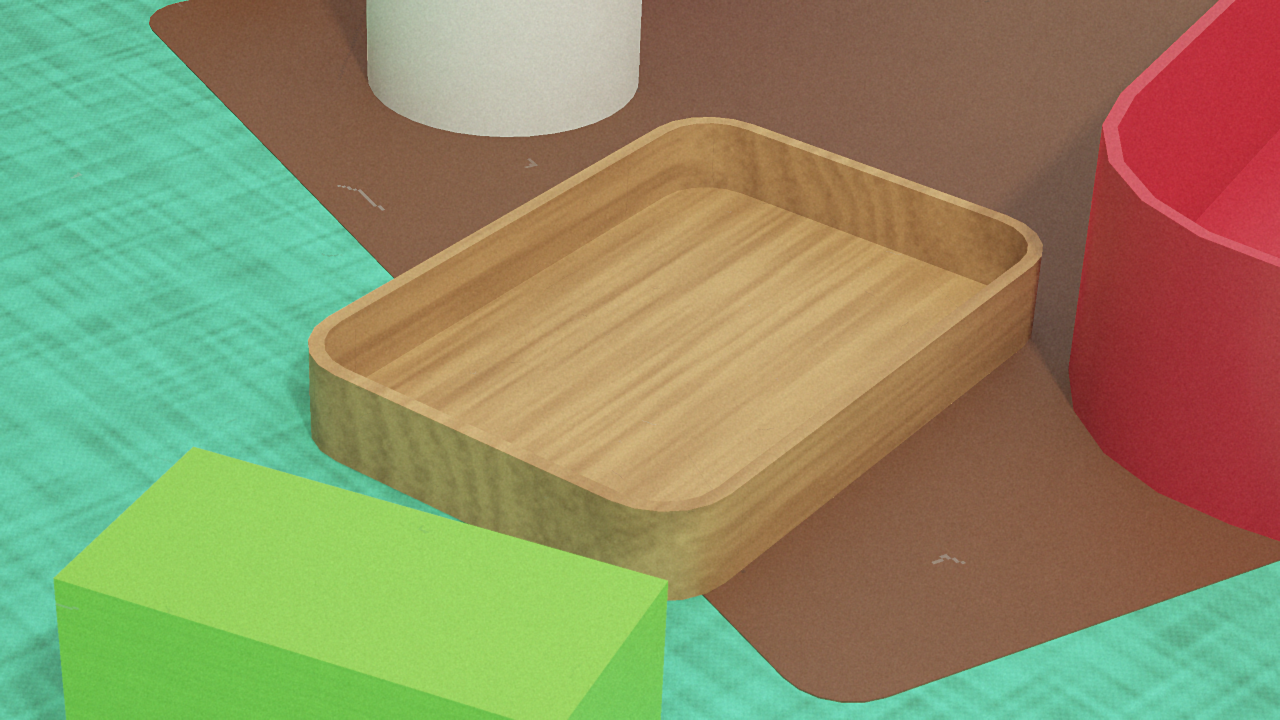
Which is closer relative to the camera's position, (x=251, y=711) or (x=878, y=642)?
(x=251, y=711)

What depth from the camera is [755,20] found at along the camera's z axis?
637 mm

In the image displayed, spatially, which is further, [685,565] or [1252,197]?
[1252,197]

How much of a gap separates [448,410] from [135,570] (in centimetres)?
11.9

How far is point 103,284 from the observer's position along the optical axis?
52.3 cm

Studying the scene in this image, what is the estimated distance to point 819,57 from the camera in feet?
2.039

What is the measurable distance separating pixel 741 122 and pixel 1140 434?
119 millimetres

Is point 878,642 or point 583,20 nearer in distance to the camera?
point 878,642

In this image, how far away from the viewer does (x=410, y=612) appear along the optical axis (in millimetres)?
366

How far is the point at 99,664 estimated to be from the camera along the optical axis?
1.227 ft

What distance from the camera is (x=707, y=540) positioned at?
0.439 m

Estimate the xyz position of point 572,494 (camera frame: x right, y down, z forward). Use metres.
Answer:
(-0.011, 0.022, 0.440)

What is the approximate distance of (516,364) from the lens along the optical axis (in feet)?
1.632

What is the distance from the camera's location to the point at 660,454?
0.474 meters

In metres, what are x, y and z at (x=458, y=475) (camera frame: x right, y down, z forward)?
(-0.030, 0.019, 0.456)

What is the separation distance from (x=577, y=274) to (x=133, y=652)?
17.5 cm

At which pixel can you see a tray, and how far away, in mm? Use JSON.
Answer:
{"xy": [674, 349], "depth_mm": 504}

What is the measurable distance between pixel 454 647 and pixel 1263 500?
6.51 inches
